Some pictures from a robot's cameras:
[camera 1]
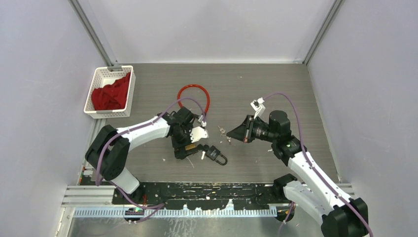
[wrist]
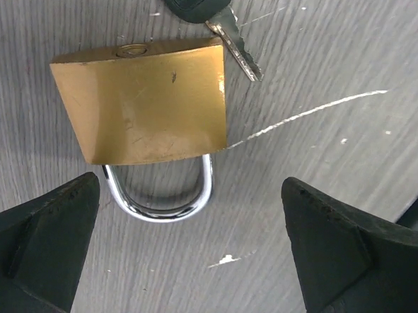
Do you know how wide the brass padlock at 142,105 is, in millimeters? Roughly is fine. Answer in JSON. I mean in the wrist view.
{"answer_mm": 64}
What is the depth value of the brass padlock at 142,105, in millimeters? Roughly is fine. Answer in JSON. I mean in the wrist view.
{"answer_mm": 121}
